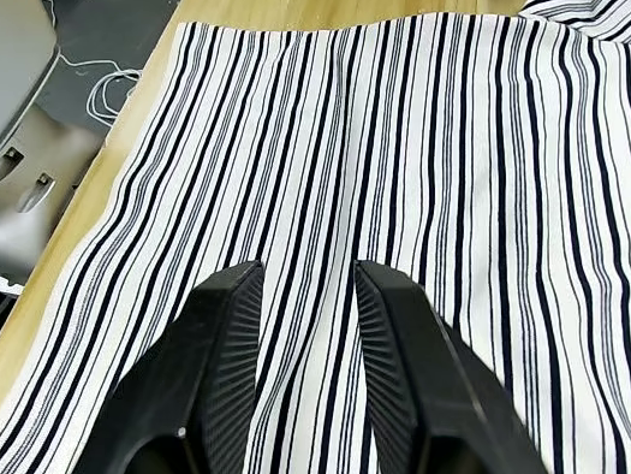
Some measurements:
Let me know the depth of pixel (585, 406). 14 centimetres
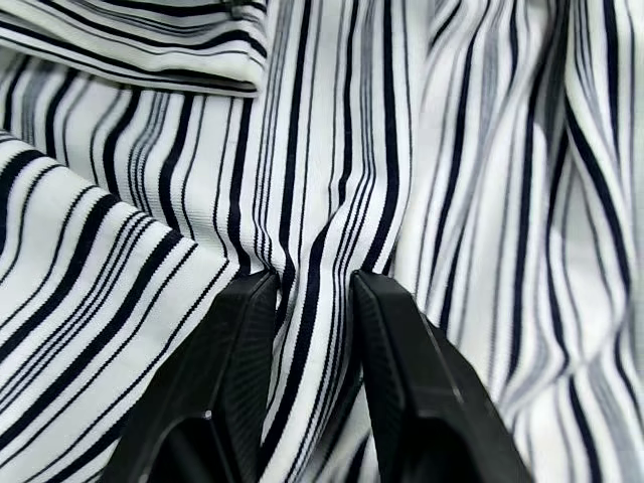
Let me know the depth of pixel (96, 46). 10 centimetres
